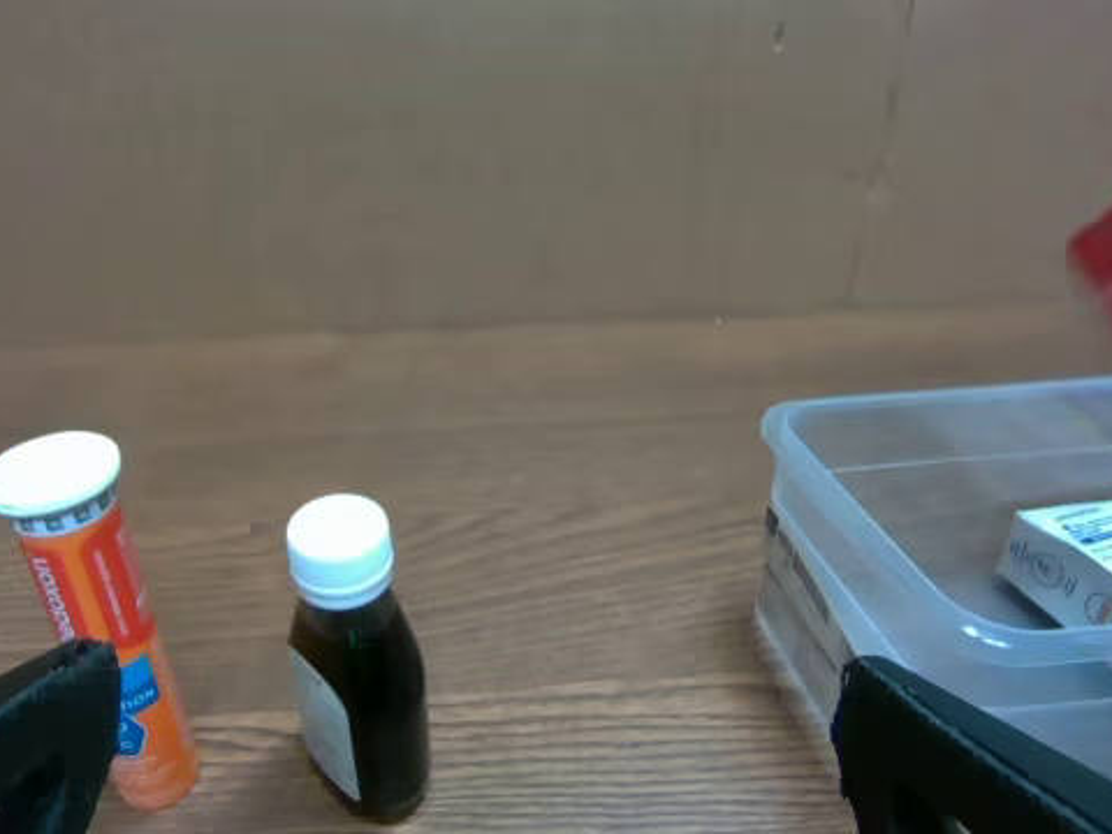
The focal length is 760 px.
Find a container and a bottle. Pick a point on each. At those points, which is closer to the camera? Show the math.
Container: at (47, 485), depth: about 19.5 cm
Bottle: at (357, 656), depth: about 22.0 cm
Comparison: 19.5 < 22.0
Answer: container
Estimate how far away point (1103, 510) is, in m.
0.326
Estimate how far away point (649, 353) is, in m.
0.569
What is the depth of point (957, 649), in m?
0.211
